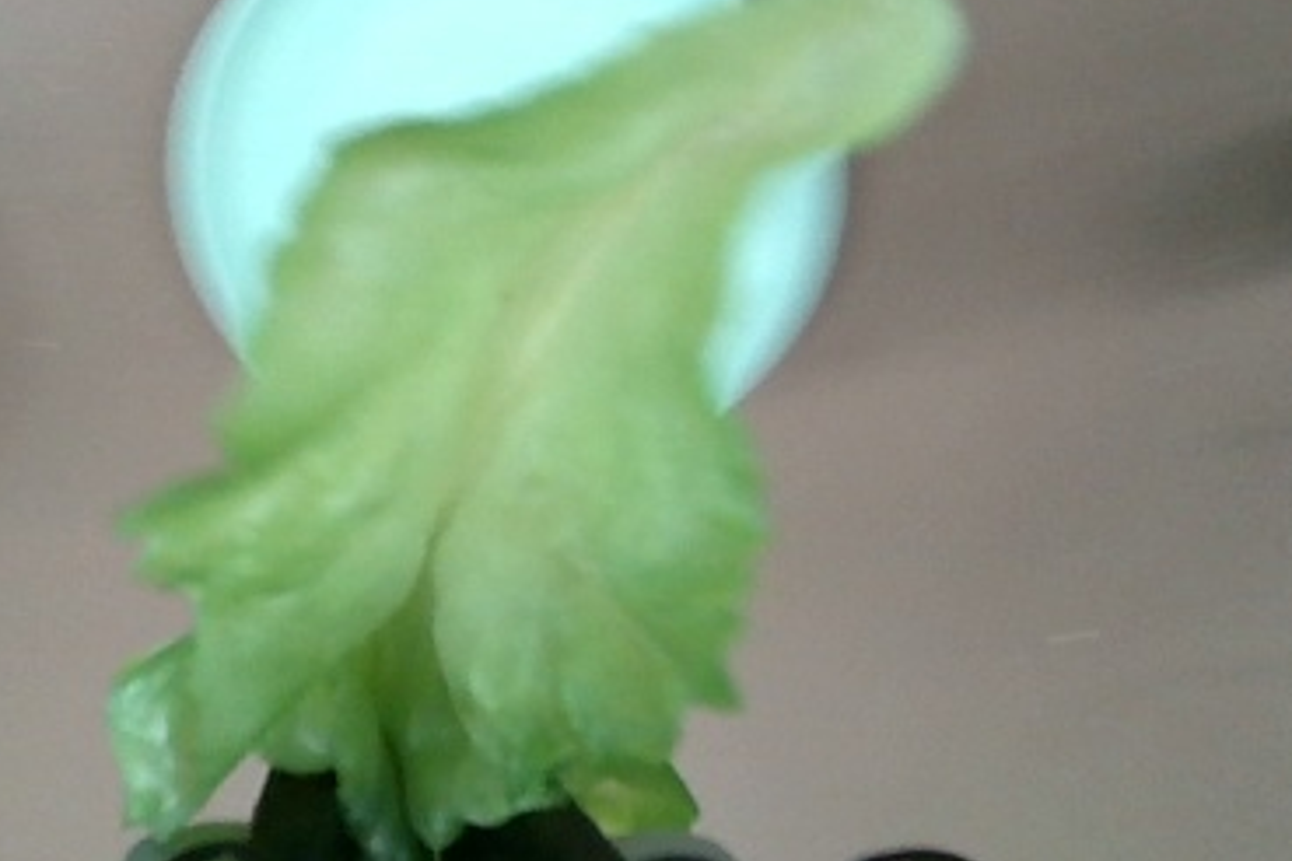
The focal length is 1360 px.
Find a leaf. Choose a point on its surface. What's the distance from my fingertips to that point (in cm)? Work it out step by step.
Where the fingertips would meet: at (423, 778), depth ≈ 16.4 cm
Leaf: at (505, 456), depth ≈ 12.5 cm
Forward = object depth - fingertip depth = 12.5 - 16.4 = -3.9 cm
Right of the fingertips ≈ 1.0 cm
Down from the fingertips ≈ -4.4 cm
Straight-line distance = √(forward² + right² + down²) = √((-3.9)² + 1.0² + (-4.4)²) = 6.0 cm
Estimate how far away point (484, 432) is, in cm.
12.5
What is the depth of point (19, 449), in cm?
50.3
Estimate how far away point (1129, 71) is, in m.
0.410
